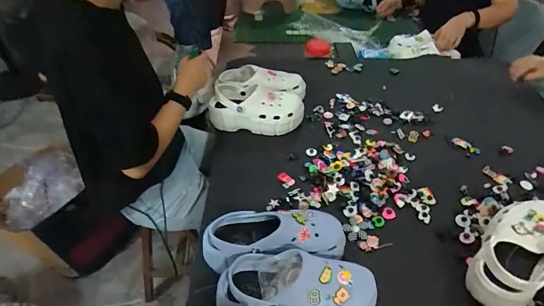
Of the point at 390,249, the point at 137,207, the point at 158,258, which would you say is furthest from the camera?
the point at 158,258

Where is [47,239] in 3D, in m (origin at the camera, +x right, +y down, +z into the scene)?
(-0.776, 0.301, 1.217)

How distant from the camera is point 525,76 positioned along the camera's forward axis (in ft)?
3.366

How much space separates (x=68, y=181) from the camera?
1326 mm

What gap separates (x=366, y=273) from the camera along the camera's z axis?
0.548 metres

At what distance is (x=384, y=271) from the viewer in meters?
0.646

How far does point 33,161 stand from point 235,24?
1.040m

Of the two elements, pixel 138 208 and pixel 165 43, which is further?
pixel 165 43

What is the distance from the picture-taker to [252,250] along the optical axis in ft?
1.913

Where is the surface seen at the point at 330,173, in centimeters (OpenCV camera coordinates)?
(13.2, 4.7, 80.2)

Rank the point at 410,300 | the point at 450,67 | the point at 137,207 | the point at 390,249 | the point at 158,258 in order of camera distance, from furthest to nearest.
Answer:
the point at 158,258, the point at 450,67, the point at 137,207, the point at 390,249, the point at 410,300

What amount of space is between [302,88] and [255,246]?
0.546m

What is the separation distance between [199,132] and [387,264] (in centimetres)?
73.2

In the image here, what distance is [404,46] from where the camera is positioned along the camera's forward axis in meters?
1.364

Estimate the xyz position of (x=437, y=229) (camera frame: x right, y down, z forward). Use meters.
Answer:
(0.335, 0.156, 0.711)

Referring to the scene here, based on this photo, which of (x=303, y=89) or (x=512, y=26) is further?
(x=512, y=26)

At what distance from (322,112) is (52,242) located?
1035 millimetres

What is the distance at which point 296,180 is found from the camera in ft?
2.627

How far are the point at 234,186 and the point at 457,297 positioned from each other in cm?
62.7

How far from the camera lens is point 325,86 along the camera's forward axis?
1121 mm

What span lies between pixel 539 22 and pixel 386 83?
0.946 meters

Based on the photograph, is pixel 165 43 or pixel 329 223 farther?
pixel 165 43

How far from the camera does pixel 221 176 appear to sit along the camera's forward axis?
3.411ft
